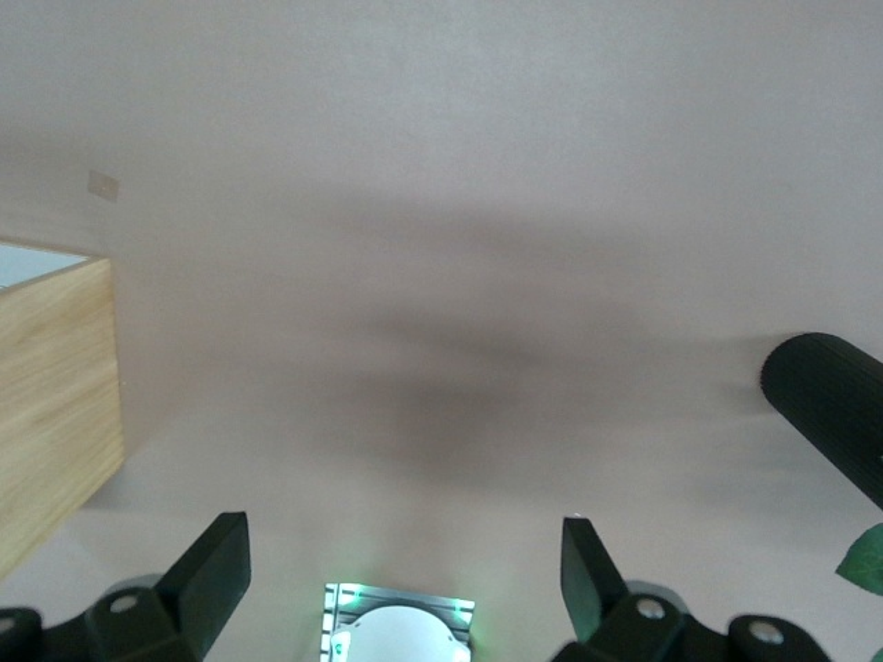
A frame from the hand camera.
how much the gripper must go left-right, up-down and front-back for touching the green leaf near (860, 568)? No need to be exact. Answer: 290 mm to the right, 119 mm down and 174 mm forward.
